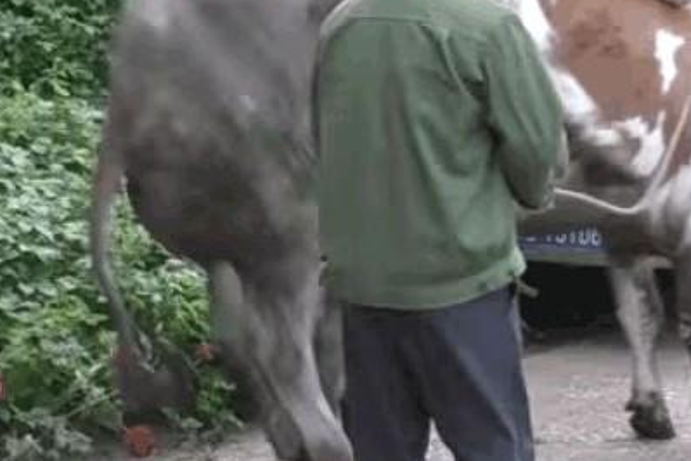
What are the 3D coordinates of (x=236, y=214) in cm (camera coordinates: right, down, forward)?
(-34, -5, 748)

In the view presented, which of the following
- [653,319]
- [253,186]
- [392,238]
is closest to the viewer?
[392,238]

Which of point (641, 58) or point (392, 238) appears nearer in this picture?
point (392, 238)

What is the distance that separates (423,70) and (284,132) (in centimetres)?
176

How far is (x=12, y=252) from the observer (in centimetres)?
906

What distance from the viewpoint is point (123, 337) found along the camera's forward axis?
7766 mm

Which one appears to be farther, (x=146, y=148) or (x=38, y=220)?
(x=38, y=220)

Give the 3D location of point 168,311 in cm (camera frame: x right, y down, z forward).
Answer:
(-68, 31, 926)

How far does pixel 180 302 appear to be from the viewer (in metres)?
9.36

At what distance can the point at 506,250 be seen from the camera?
5.94m

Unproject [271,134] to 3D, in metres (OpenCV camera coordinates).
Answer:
(-0.23, -0.30, 7.46)

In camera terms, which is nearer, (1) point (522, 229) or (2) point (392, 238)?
(2) point (392, 238)

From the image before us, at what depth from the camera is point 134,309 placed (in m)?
9.14

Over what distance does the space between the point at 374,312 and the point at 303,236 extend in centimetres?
163

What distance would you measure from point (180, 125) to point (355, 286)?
5.50ft

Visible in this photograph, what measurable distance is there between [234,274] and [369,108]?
1904mm

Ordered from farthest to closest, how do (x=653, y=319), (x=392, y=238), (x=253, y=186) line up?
(x=653, y=319) → (x=253, y=186) → (x=392, y=238)

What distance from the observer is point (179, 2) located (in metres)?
7.52

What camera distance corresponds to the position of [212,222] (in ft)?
24.6

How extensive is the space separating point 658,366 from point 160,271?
207cm

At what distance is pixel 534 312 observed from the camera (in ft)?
38.3

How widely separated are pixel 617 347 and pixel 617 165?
2.39 metres

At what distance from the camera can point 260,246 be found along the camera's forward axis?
7507mm
